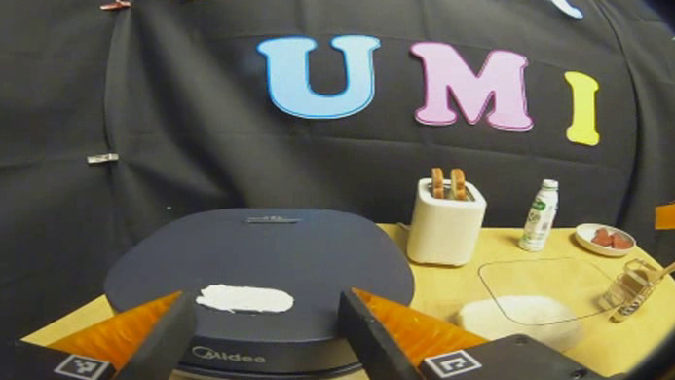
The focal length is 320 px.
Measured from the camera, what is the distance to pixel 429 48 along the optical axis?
0.76 m

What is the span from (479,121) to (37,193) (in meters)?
1.31

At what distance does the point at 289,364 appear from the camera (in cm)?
16.2

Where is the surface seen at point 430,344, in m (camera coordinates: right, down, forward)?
(0.041, 0.068, 0.106)

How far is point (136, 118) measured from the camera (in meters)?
0.84

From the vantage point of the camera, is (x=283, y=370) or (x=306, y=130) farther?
(x=306, y=130)

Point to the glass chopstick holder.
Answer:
[629,285]

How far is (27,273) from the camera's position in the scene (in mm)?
532

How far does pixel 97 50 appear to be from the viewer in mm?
705

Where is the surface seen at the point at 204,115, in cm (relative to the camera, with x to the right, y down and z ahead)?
(-37.9, -25.1, 81.8)

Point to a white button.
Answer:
(244, 298)

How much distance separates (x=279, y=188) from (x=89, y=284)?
0.78 m

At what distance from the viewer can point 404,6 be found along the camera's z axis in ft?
2.41

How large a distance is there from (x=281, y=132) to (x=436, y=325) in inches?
32.09

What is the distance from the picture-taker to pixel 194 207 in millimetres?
942

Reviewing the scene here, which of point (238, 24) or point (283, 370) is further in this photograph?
point (238, 24)

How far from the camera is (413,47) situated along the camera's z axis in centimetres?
77.0

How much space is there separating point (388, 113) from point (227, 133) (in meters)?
0.46
